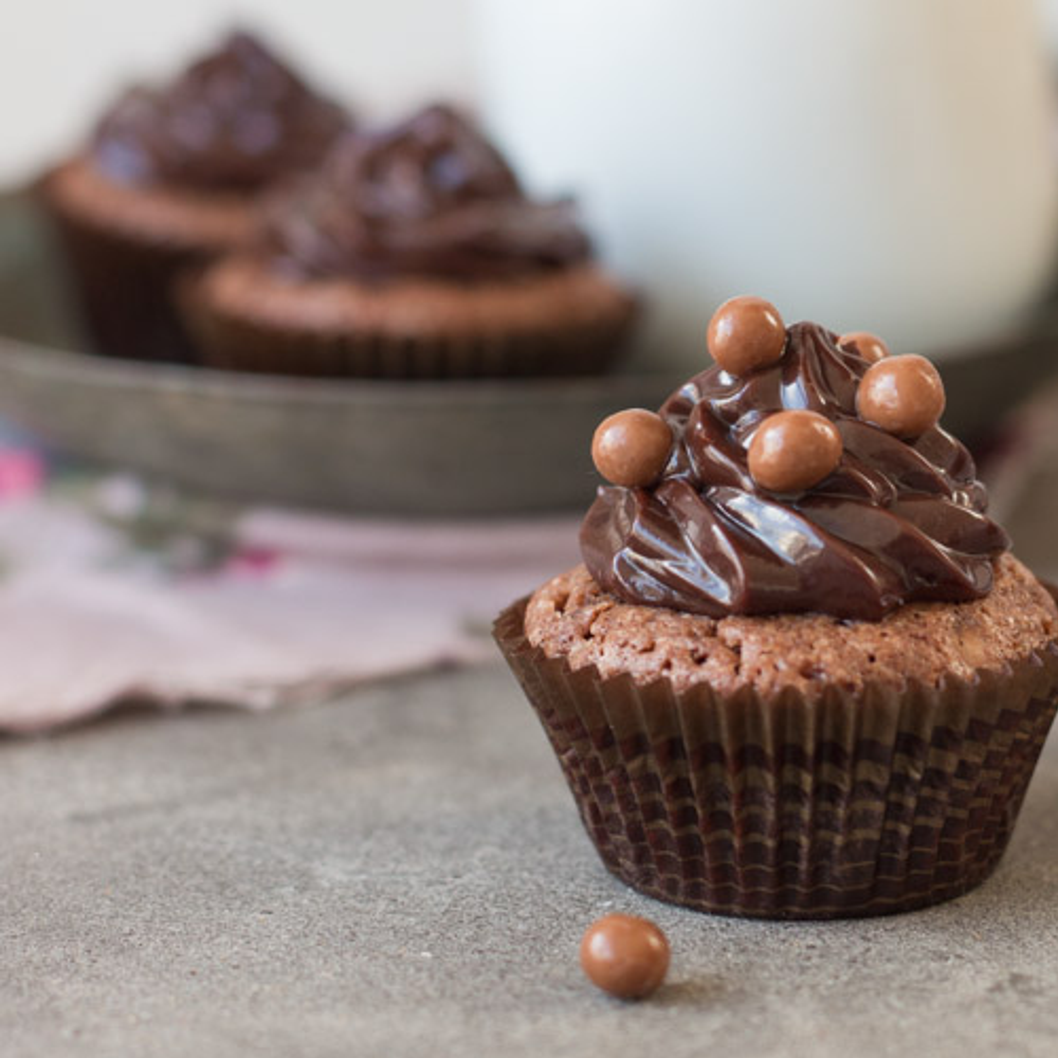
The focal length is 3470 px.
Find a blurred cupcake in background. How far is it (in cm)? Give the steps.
Position in the image: (413, 269)
Edge pixels: (193, 286), (616, 282)
Apparent span = sqrt((616 - 193)^2 + (286 - 282)^2) = 423 px
Actual span ≈ 6.8 cm
Distance = focal length * actual span / apparent span = 3470 * 6.8 / 423 = 55.8 cm
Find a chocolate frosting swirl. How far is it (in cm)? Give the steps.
Position in the image: (809, 534)
Edge pixels: (589, 513), (982, 504)
Apparent span = sqrt((982 - 589)^2 + (513 - 504)^2) = 393 px
Actual span ≈ 4.6 cm
Distance = focal length * actual span / apparent span = 3470 * 4.6 / 393 = 40.6 cm
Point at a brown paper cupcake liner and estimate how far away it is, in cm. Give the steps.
Position in the image: (798, 779)
Edge pixels: (570, 779), (1027, 779)
Apparent span = 1027 - 570 = 457 px
Actual span ≈ 5.4 cm
Distance = focal length * actual span / apparent span = 3470 * 5.4 / 457 = 41.0 cm
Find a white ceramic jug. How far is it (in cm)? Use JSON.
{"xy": [771, 26], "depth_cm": 56.4}
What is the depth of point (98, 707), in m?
0.487
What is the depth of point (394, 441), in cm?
51.4
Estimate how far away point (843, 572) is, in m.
0.400
